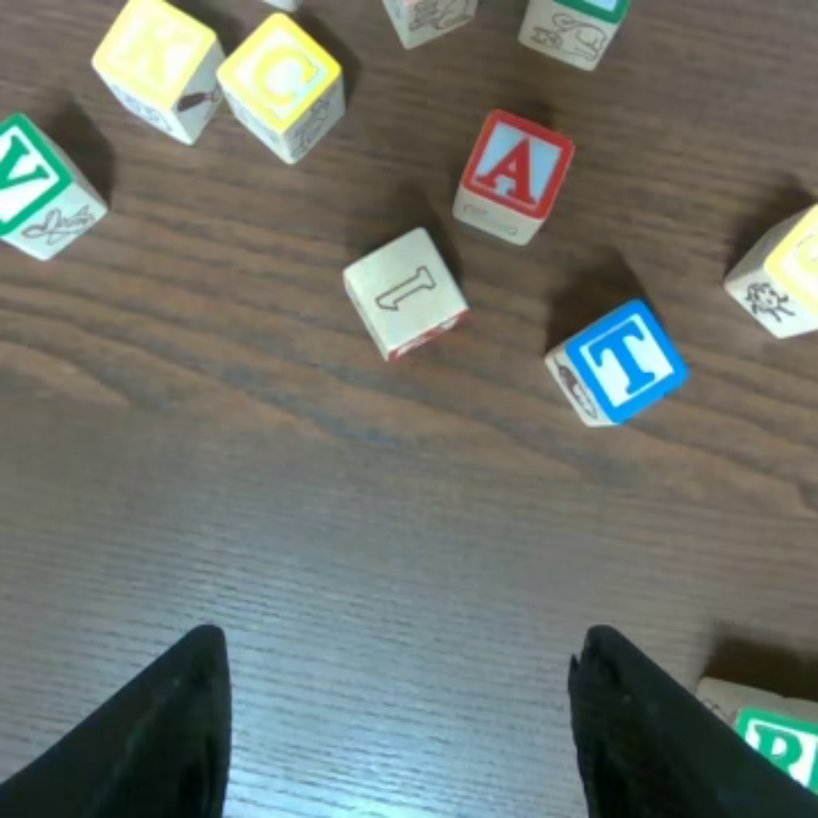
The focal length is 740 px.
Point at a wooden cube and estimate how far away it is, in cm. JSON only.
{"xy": [403, 287], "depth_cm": 23.0}
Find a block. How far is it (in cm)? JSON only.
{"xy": [19, 180], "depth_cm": 23.0}
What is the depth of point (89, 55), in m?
0.262
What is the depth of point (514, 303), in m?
0.262
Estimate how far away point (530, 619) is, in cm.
25.8
